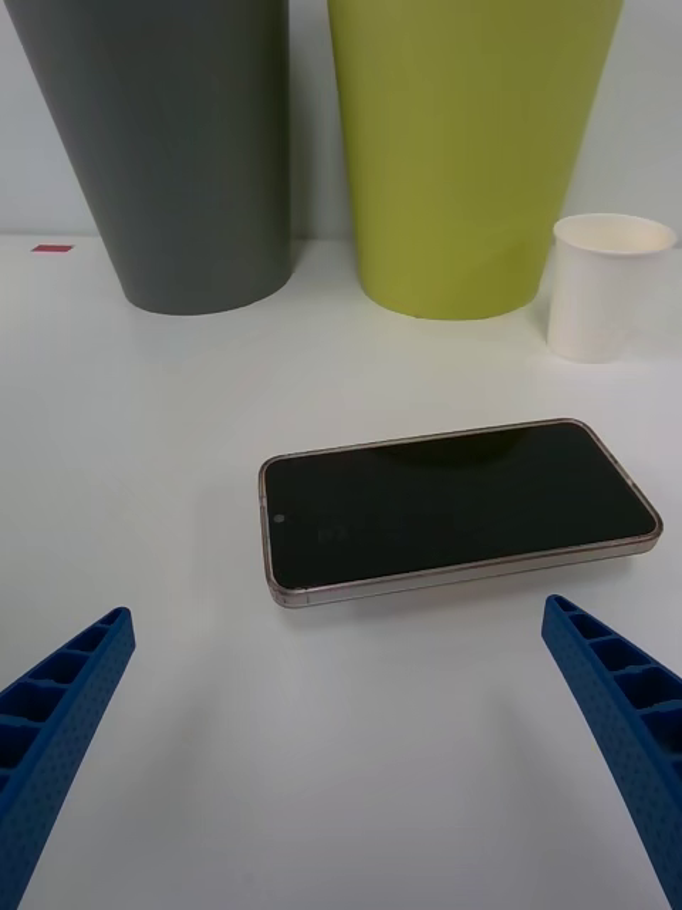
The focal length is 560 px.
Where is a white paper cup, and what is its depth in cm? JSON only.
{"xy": [600, 276], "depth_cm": 33.7}
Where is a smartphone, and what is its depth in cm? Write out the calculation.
Pixel: (330, 526)
Edge pixels: (263, 536), (629, 478)
Span in pixels = sqrt((629 - 263)^2 + (536 - 478)^2) = 371 px
Physical span: about 16.3 cm
Distance from the camera = focal length * physical span / span in pixels = 560 * 16.3 / 371 = 24.6 cm
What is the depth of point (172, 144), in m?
0.378
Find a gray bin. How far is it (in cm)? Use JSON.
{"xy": [181, 144], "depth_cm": 37.9}
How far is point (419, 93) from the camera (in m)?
0.336
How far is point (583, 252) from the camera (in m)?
0.335
